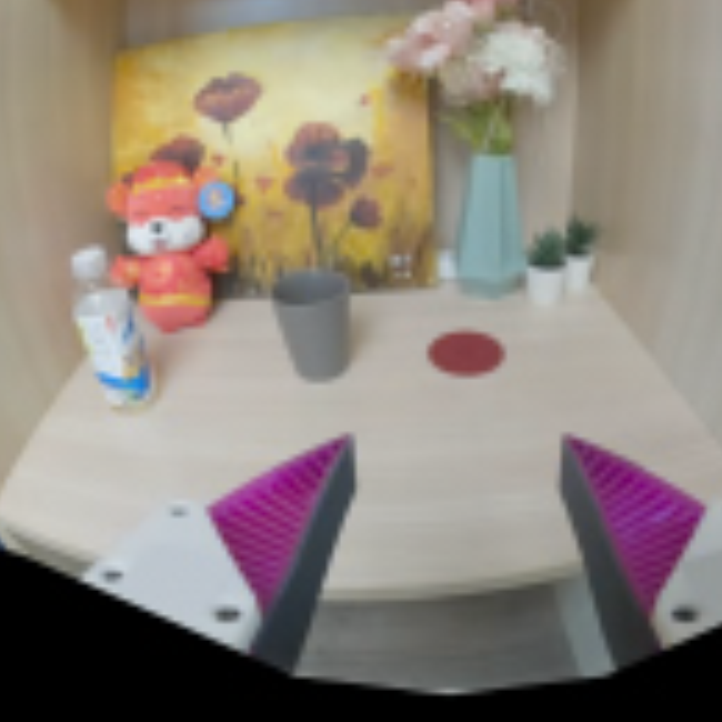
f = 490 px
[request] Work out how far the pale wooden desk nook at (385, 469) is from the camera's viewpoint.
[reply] The depth is 43.7 centimeters.
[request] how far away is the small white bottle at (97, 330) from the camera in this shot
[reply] Close to 45.3 centimeters.
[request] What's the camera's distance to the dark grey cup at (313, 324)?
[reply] Roughly 49.7 centimeters.
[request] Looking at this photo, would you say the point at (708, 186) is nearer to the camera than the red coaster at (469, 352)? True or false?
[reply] True
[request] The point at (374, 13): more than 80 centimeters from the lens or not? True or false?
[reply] False
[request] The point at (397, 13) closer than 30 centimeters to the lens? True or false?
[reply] False
